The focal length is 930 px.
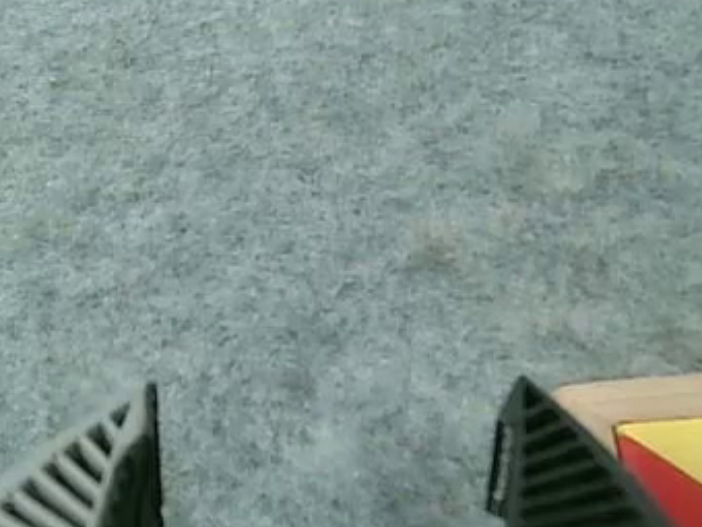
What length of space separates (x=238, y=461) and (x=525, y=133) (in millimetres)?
106

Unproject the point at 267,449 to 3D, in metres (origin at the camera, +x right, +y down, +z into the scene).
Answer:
(-0.017, 0.038, 0.191)

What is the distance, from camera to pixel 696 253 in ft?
0.682

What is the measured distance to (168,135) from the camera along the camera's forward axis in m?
0.249

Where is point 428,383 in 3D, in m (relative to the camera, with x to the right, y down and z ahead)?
(0.016, 0.025, 0.194)

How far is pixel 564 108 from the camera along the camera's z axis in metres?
0.235

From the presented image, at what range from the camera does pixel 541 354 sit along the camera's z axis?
0.196 m

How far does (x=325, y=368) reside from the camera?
20.0cm

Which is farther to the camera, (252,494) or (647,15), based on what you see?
(647,15)

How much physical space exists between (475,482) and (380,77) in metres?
0.115

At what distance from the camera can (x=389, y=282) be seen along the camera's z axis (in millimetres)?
210

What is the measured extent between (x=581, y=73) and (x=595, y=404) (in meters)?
0.094

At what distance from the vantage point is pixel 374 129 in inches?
9.39

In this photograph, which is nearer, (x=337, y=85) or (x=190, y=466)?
(x=190, y=466)

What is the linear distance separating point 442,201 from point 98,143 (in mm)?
97

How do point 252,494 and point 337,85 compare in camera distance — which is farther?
point 337,85

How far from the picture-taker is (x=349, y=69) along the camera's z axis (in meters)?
0.253

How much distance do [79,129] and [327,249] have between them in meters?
0.087

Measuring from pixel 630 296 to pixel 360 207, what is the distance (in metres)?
0.064

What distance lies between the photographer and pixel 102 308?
0.218m

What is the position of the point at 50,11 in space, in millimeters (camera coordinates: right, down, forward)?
(-96, -81, 292)
